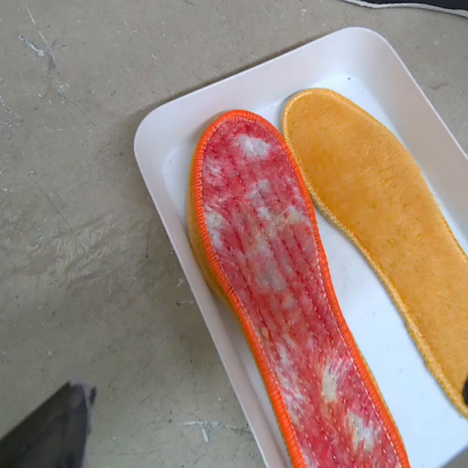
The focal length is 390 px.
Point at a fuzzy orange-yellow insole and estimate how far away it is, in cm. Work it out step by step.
Position in the image: (365, 181)
Edge pixels: (377, 273), (448, 225)
Apparent span = sqrt((448 - 377)^2 + (273 - 225)^2) = 86 px
Actual span ≈ 5.8 cm
Depth = focal length * actual span / apparent span = 390 * 5.8 / 86 = 26.3 cm
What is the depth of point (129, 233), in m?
0.254
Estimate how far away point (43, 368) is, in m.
0.223
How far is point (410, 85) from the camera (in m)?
0.268
